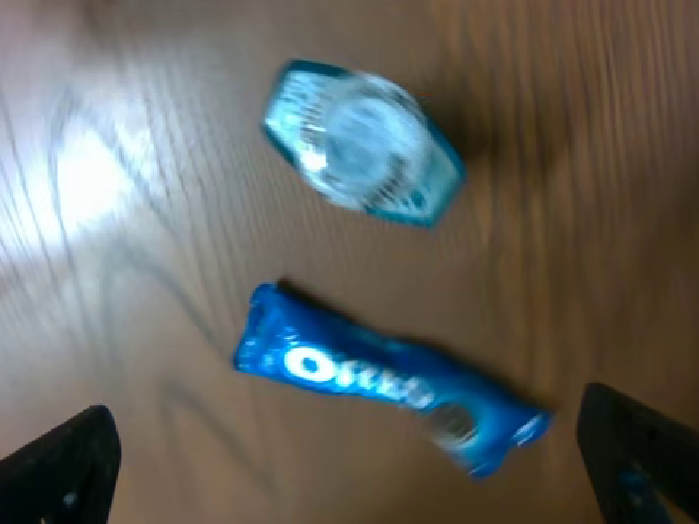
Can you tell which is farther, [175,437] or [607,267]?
[175,437]

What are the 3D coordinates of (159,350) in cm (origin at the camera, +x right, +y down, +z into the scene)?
(-12.7, 5.9, 31.1)

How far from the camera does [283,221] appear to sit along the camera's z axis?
28.9 centimetres

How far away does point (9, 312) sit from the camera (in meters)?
0.307

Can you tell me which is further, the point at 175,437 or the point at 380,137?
the point at 175,437

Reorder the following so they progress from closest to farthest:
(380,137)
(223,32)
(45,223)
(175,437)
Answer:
(380,137) < (223,32) < (45,223) < (175,437)

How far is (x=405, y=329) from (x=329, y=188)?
0.669 feet

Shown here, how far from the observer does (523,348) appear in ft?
1.004

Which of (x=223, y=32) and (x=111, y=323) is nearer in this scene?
(x=223, y=32)

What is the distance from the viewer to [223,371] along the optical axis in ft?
1.029

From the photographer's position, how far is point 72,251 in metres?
0.296

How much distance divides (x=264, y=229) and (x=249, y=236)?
1.0cm

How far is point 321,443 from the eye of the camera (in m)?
0.325

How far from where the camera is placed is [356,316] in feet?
0.994

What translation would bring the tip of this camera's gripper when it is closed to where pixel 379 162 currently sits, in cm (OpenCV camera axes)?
(1.0, -5.8, 1.8)

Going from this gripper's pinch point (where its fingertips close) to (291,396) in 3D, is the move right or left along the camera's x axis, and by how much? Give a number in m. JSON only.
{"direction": "left", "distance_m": 0.035}

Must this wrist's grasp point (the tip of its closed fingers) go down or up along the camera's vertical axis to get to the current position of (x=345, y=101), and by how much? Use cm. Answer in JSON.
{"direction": "up", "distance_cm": 7.2}

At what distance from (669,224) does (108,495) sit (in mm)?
317

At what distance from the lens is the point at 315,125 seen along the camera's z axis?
110 mm

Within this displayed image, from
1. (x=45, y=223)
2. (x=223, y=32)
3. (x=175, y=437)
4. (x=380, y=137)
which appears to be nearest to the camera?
(x=380, y=137)

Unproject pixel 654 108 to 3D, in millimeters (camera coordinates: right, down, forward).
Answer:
(173, -87, 272)

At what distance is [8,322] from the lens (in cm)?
30.9

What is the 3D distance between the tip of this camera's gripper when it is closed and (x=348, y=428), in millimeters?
240

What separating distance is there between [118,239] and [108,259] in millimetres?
16

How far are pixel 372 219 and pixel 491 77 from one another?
0.105 meters

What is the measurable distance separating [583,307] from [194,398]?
0.261 meters

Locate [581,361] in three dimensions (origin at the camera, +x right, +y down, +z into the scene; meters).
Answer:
(0.149, 0.064, 0.308)
